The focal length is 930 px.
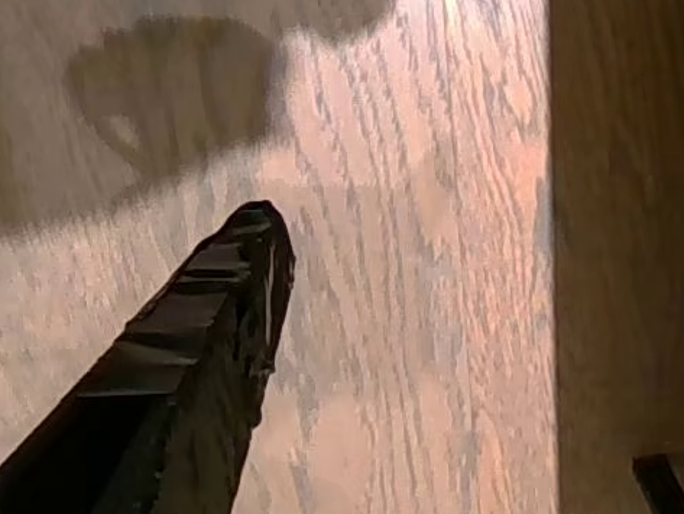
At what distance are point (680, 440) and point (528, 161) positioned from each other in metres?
0.212

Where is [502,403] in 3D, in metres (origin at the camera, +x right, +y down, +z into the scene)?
(0.089, 0.081, 0.510)

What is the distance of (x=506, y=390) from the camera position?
1.661 feet

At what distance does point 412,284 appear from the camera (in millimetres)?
472

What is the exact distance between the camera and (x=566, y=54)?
0.422m

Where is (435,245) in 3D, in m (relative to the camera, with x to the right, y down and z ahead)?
(0.047, -0.006, 0.462)

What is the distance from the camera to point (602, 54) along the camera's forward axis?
0.423m

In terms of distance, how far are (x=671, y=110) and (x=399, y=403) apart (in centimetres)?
20.9

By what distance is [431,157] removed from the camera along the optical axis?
44.1 centimetres

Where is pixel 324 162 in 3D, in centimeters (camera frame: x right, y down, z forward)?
(-0.6, -4.2, 44.0)

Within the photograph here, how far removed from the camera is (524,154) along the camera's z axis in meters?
0.443

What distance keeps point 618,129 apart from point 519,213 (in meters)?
0.063

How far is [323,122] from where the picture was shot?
43.1cm

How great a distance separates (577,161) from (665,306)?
0.343ft

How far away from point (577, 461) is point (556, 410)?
0.042 m

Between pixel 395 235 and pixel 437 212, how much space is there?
2.3cm

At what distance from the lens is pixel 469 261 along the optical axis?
0.468 meters

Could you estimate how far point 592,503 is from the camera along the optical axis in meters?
0.552
